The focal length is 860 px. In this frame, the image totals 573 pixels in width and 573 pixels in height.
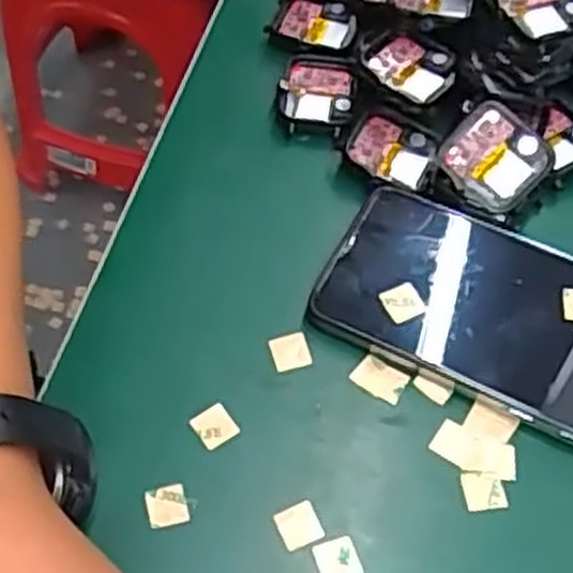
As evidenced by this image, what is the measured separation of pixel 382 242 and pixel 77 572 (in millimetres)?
204

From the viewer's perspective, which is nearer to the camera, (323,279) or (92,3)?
(323,279)

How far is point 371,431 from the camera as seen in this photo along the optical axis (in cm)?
35.1

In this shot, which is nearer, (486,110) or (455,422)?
(455,422)

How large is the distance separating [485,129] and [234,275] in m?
0.129

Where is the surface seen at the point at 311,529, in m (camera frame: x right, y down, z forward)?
(0.009, 0.094, 0.327)

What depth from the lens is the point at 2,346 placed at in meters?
0.306

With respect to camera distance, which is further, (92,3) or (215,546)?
(92,3)

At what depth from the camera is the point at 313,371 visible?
364 mm

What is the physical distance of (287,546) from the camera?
32.3 centimetres

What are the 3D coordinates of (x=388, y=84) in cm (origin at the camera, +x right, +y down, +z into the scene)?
(4.7, -9.5, 42.0)

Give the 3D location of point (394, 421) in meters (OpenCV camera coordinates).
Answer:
(0.044, 0.055, 0.354)

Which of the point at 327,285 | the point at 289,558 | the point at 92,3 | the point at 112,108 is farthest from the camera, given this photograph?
the point at 112,108

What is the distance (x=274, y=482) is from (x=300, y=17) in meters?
0.249

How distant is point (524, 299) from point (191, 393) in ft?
0.480

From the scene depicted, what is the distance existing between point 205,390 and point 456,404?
10.4 cm

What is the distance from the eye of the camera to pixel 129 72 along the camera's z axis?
55.20 inches

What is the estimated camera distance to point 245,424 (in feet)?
1.146

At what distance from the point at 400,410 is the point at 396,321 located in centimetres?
3.9

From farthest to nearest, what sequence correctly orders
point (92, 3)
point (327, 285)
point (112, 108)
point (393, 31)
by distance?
point (112, 108) > point (92, 3) > point (393, 31) > point (327, 285)

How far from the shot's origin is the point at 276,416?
35.2 cm

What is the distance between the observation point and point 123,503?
0.328 metres

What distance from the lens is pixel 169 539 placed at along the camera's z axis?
0.323m
